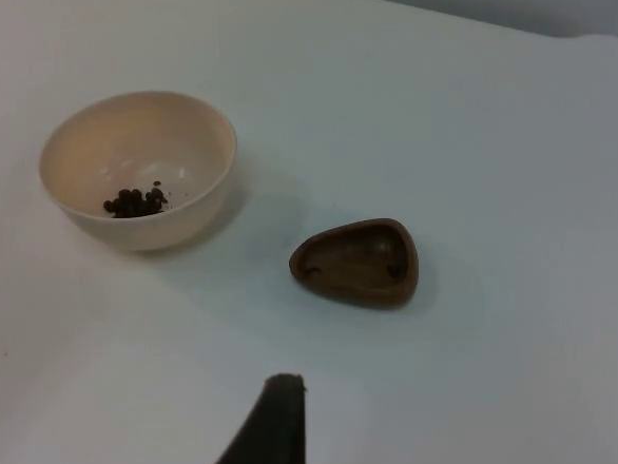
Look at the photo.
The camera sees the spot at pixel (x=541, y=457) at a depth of 0.393m.
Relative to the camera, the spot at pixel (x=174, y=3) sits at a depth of 0.764m.
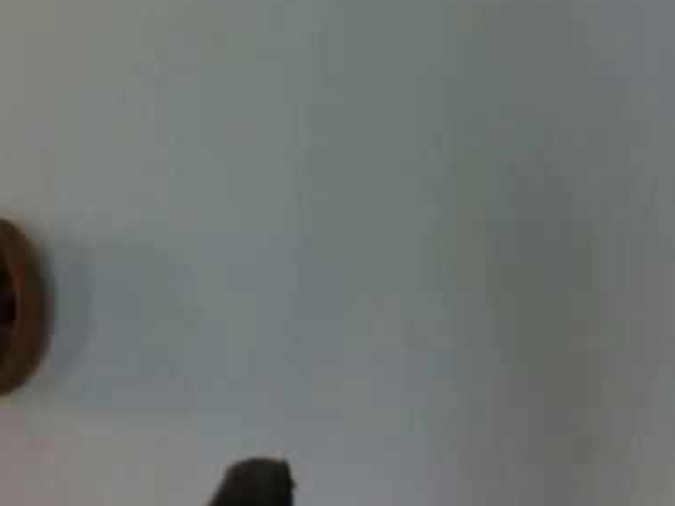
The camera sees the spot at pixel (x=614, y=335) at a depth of 0.460m.
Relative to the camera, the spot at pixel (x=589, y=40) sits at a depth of 0.502m.
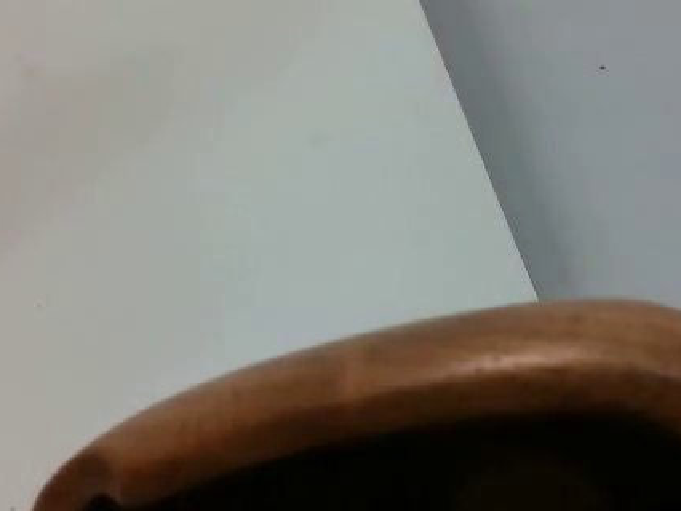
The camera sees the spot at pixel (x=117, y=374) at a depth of 0.427m.
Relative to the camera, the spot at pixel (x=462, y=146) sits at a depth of 0.582m.
